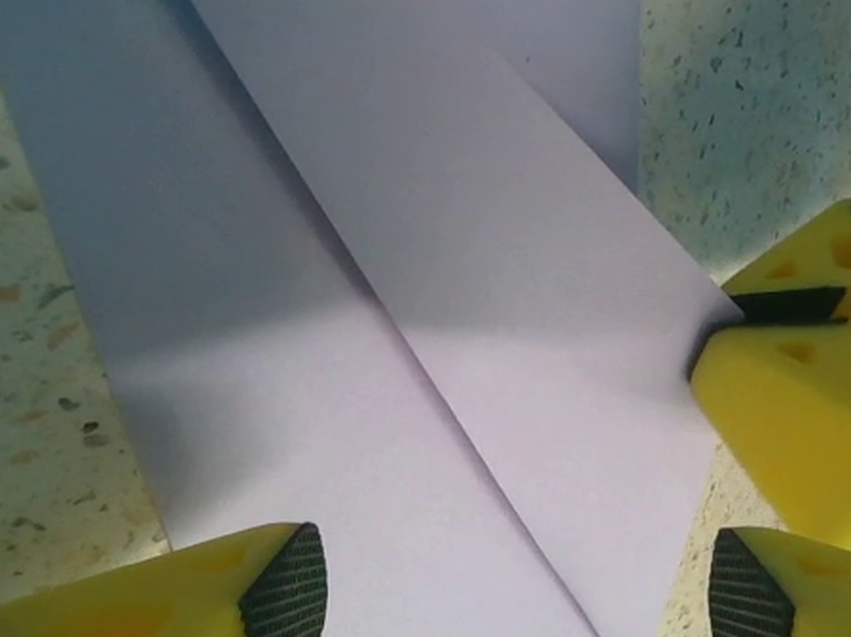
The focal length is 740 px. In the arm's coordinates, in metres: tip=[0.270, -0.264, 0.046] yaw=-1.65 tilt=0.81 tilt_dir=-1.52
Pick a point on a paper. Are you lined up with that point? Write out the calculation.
Paper: at (374, 311)
Where the gripper would land if it went straight down: (355, 451)
Offset right in the picture: about 0.005 m
Offset up in the picture: about 0.022 m
Picture right, in the arm's axes = (cos(yaw), sin(yaw)) = (cos(-1.65), sin(-1.65)) = (-0.079, -0.997)
Picture up, in the arm's axes = (-sin(yaw), cos(yaw)) = (0.997, -0.079)
Move = offset right * picture right + offset up * picture up = 0.005 * (-0.079, -0.997) + 0.022 * (0.997, -0.079) = (0.022, -0.007) m
Goal = tip + move = (0.270, -0.264) + (0.022, -0.007) = (0.292, -0.271) m
Distance to move = sqrt(0.022^2 + (-0.007)^2) = 0.023 m
Lined up (within 0.02 m)? 0.023 >= 0.02, so no
